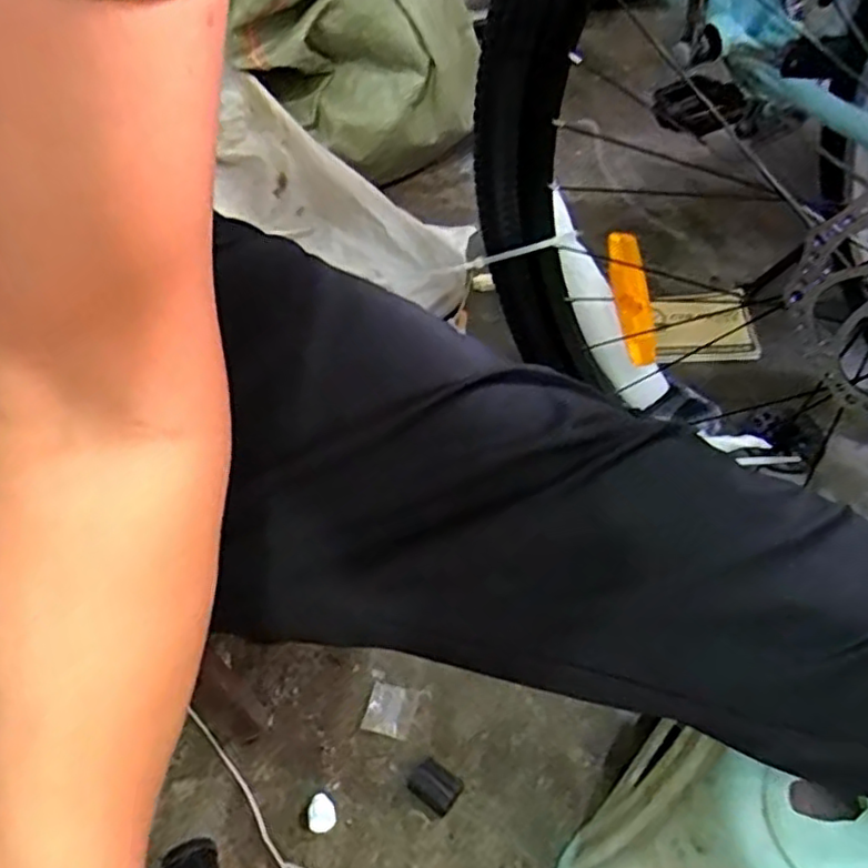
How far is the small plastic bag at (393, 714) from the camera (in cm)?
58.2
